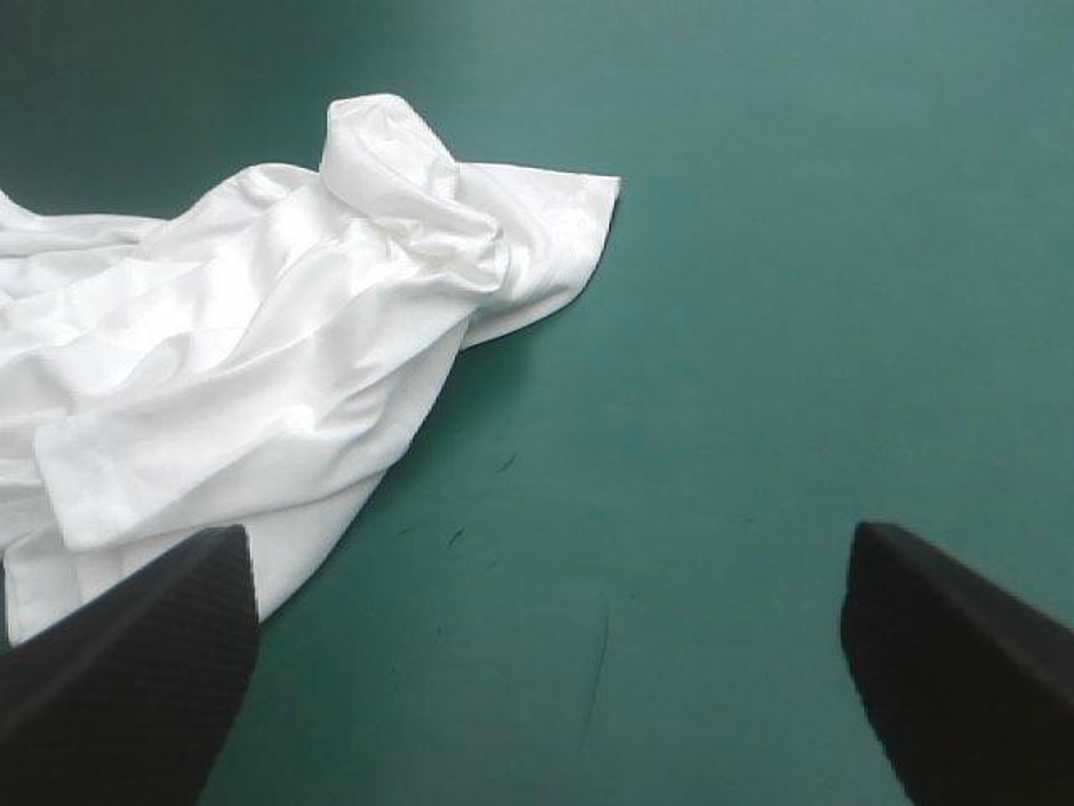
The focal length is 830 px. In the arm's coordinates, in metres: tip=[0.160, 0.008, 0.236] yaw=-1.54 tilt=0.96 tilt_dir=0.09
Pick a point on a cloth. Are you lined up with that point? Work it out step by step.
Cloth: pixel (229, 361)
Where the gripper would land if lowered straight down: (574, 763)
Error right in the image: about -0.120 m
Error up in the image: about 0.122 m
Image right, in the arm's axes = (cos(yaw), sin(yaw)) = (cos(-1.54), sin(-1.54)) = (0.031, -1.000)
Image up, in the arm's axes = (-sin(yaw), cos(yaw)) = (1.000, 0.031)
Move = error right * image right + error up * image up = -0.120 * (0.031, -1.000) + 0.122 * (1.000, 0.031) = (0.118, 0.124) m
Target = tip + move = (0.160, 0.008) + (0.118, 0.124) = (0.278, 0.132) m
Distance to move = sqrt(0.118^2 + 0.124^2) = 0.171 m
Lined up (within 0.02 m)? 0.171 >= 0.02, so no
